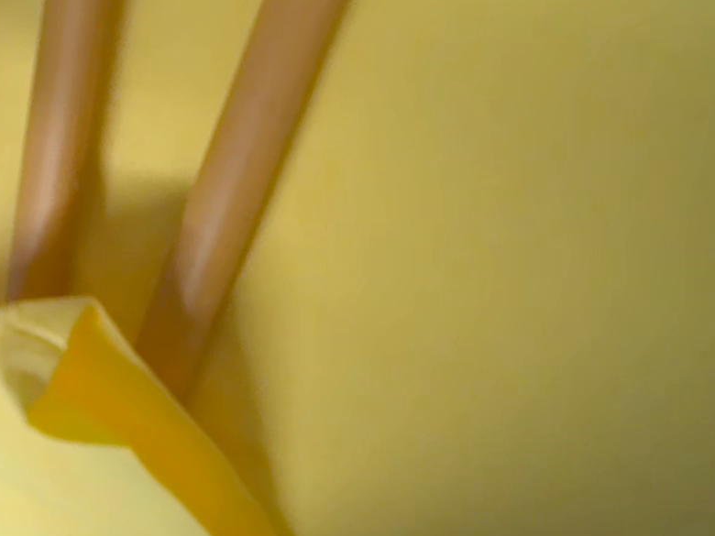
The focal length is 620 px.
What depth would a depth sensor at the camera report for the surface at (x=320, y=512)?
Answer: Depth: 7.7 cm.
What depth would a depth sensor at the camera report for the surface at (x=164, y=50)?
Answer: Depth: 6.9 cm.
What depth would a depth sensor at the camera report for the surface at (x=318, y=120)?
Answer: Depth: 6.6 cm.
